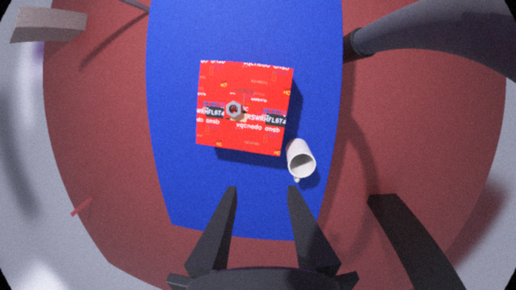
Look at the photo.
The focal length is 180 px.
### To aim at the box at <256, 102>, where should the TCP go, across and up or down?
1.0 centimetres to the left and 5.3 centimetres up

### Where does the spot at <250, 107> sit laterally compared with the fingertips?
2.4 centimetres to the left

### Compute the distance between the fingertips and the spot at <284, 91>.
roughly 28.2 centimetres

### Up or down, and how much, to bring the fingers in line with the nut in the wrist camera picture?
3.3 centimetres up

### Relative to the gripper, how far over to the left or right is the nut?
6.6 centimetres to the left

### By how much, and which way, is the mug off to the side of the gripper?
11.3 centimetres to the right

